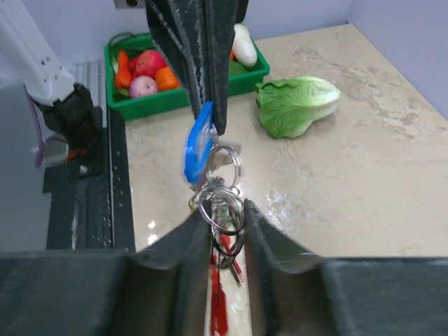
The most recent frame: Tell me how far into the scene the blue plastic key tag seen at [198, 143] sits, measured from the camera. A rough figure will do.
about 4 in
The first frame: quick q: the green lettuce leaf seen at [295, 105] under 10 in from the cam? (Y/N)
N
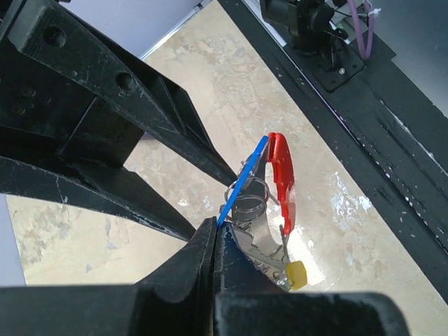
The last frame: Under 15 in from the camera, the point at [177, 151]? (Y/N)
Y
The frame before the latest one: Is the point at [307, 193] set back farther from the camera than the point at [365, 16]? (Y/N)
N
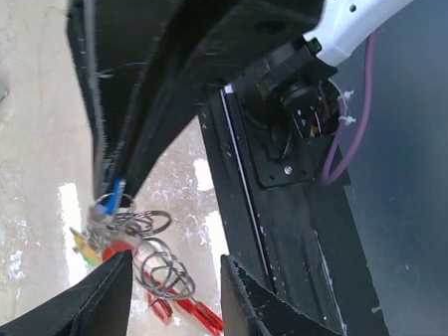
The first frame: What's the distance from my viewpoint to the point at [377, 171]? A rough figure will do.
about 21 in
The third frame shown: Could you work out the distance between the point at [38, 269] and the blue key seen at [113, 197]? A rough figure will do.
about 11 in
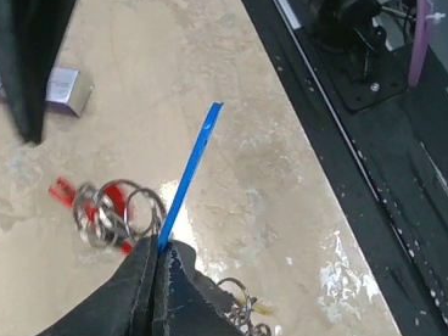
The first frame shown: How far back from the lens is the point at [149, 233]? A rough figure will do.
about 19 in
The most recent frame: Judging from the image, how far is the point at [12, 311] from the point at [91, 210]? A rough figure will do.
about 6 in
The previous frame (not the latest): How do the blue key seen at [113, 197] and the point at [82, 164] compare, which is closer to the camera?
the blue key seen at [113, 197]
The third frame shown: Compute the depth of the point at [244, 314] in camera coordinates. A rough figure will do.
about 3 in
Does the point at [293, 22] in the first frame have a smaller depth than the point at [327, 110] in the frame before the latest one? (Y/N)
N
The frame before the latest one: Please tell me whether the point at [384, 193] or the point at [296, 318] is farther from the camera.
the point at [384, 193]
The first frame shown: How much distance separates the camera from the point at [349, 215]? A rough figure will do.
about 19 in
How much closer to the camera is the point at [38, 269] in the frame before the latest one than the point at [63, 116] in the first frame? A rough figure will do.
4 in
